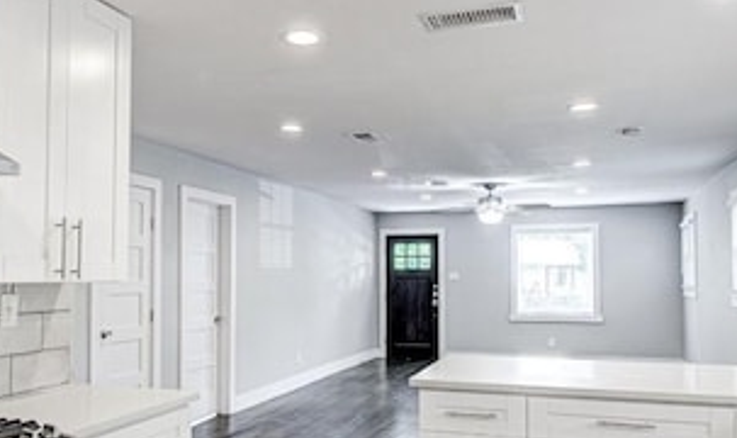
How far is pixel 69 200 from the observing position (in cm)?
252

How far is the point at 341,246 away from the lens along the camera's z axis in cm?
941

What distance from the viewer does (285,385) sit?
24.4 ft

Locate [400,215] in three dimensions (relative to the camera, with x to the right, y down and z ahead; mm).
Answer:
(503, -5, 10998)

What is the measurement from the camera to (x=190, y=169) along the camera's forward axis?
5.92 metres

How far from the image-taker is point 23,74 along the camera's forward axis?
2387mm

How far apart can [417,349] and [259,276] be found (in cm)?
460

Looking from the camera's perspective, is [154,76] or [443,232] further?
[443,232]

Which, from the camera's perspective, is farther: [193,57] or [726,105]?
[726,105]

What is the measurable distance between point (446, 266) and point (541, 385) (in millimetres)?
7993

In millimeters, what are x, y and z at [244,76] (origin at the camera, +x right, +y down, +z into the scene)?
(-651, -721, 3734)

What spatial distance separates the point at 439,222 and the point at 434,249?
1.52ft

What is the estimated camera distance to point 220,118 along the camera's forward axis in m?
4.63

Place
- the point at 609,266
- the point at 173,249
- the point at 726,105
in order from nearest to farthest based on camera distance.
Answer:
1. the point at 726,105
2. the point at 173,249
3. the point at 609,266

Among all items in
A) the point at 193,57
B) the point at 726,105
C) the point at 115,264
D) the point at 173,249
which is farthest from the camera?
the point at 173,249

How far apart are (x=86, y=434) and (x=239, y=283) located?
4570mm

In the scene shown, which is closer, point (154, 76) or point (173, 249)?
point (154, 76)

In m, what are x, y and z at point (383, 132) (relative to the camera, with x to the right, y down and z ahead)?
(0.11, -0.60, 5.10)

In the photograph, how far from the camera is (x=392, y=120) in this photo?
15.4ft

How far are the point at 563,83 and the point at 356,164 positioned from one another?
2815mm

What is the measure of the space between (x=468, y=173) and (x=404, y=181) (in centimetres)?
80

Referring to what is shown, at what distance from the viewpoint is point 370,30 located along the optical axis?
307cm

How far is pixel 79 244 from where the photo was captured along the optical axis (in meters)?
2.55
